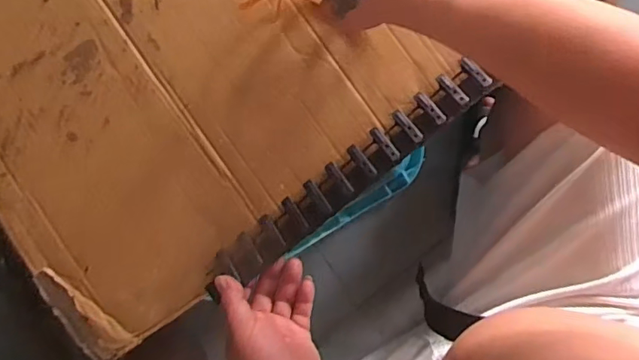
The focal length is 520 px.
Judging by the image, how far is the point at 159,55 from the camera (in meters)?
0.547

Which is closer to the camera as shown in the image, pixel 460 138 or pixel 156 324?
pixel 156 324

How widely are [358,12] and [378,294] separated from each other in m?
0.652

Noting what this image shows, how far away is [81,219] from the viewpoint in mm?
556

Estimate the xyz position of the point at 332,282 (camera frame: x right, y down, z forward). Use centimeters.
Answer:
(2.5, 17.8, 93.3)

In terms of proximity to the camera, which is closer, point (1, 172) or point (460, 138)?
point (1, 172)

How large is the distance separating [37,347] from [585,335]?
94.5cm

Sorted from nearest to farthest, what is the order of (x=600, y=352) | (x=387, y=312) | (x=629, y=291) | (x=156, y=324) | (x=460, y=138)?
(x=600, y=352)
(x=629, y=291)
(x=156, y=324)
(x=460, y=138)
(x=387, y=312)

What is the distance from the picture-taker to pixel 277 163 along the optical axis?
52.5cm

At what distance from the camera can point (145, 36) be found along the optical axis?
549 mm

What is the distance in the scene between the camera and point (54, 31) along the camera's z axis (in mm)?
567

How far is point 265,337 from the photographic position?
468 millimetres

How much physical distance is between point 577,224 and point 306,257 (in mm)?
512

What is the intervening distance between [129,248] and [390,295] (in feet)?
1.775

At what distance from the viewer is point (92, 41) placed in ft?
1.825

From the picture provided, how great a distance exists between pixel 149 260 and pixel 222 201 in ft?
0.299

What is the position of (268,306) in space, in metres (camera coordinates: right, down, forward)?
(-0.049, 0.124, 0.537)

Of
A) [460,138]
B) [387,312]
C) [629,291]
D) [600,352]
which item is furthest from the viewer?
[387,312]

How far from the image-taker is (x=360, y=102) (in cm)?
51.5

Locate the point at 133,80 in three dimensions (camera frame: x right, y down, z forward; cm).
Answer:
(-18.6, -10.2, 55.1)

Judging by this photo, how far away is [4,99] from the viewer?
1.875 feet

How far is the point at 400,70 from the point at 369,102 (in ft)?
0.145

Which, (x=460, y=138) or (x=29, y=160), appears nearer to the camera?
(x=29, y=160)
